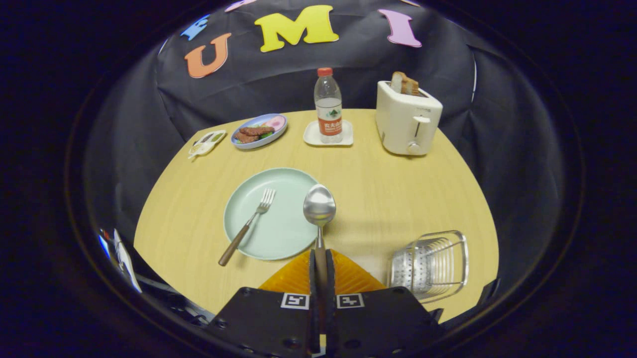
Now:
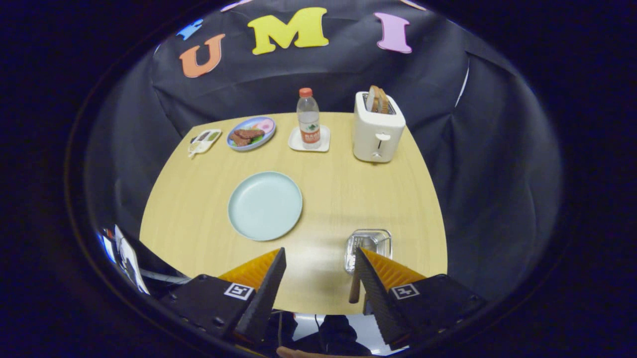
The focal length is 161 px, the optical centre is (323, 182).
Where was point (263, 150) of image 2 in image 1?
[272, 147]
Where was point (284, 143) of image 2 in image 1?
[298, 139]
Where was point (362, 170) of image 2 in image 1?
[396, 165]
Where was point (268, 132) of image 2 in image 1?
[279, 128]
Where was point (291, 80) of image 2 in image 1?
[302, 77]
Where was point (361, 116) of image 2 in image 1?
[392, 97]
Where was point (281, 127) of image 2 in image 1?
[294, 123]
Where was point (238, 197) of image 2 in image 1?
[239, 200]
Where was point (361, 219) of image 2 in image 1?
[406, 225]
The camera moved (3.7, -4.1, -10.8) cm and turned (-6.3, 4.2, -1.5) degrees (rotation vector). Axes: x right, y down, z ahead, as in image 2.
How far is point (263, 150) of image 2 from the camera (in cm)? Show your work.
In image 1: (272, 147)
Lens distortion: too large to triangulate
Depth: about 53.2 cm
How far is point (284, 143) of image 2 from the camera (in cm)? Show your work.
In image 1: (298, 139)
Lens distortion: too large to triangulate
Depth: about 54.3 cm
